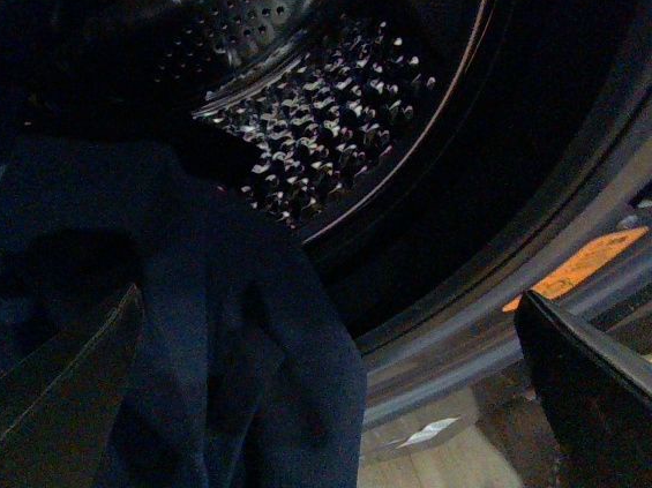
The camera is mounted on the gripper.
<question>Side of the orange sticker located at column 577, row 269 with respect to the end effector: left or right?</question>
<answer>Right</answer>
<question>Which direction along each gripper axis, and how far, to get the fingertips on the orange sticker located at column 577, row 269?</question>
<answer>Right 5.3in, down 2.6in, forward 4.0in</answer>
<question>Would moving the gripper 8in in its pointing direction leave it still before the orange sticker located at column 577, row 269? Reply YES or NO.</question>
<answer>NO</answer>
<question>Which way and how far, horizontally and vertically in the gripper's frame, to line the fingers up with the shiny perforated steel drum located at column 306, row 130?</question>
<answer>Right 0.7in, down 4.2in</answer>
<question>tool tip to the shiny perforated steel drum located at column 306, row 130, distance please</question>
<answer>17.0in</answer>
